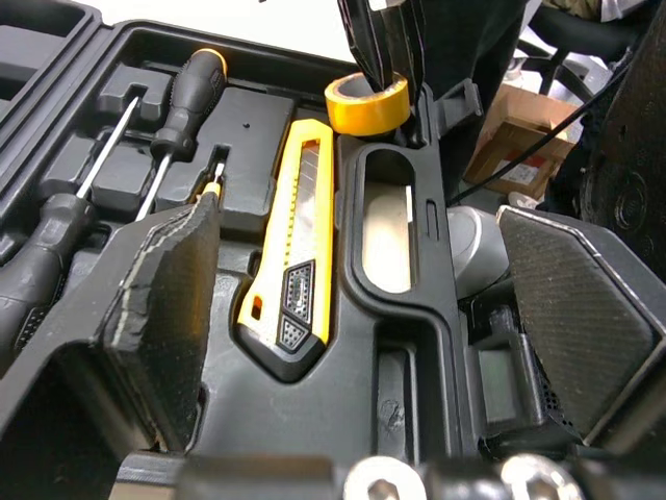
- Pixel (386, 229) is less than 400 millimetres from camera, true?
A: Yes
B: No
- A
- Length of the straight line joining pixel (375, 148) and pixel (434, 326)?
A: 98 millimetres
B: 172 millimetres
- A
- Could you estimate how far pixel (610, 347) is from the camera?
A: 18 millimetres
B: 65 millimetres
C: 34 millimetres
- B
